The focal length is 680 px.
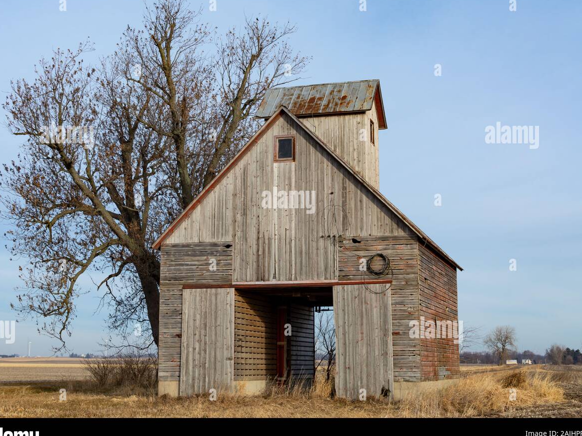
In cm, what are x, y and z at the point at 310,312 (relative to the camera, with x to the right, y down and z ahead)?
(83, 409, 2931)

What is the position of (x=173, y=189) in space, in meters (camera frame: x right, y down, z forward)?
(-5.20, -1.26, 30.04)

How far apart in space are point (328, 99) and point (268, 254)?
768 centimetres

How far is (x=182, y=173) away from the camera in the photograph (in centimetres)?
2928

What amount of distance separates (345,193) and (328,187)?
0.59m

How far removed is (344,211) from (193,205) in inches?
193

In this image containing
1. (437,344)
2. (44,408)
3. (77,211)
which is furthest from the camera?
(77,211)

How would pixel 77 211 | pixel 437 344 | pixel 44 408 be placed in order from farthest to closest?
1. pixel 77 211
2. pixel 437 344
3. pixel 44 408

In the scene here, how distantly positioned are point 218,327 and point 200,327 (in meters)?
0.62

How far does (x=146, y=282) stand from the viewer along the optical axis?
27707 mm

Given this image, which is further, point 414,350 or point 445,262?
point 445,262

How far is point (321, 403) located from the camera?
19007mm

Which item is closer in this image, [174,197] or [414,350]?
[414,350]

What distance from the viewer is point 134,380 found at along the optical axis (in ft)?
90.2

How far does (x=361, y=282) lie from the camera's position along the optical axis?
66.8 ft

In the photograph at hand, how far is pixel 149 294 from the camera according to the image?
27.7 meters

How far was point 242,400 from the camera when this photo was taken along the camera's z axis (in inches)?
786

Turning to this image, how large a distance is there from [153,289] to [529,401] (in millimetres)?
14940

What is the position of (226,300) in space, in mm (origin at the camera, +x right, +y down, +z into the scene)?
(-2008, 2578, 21253)

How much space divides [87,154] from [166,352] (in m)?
9.68

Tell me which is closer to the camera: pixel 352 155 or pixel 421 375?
pixel 421 375

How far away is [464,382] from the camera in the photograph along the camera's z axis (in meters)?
22.3

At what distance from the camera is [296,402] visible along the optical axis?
19.2 m
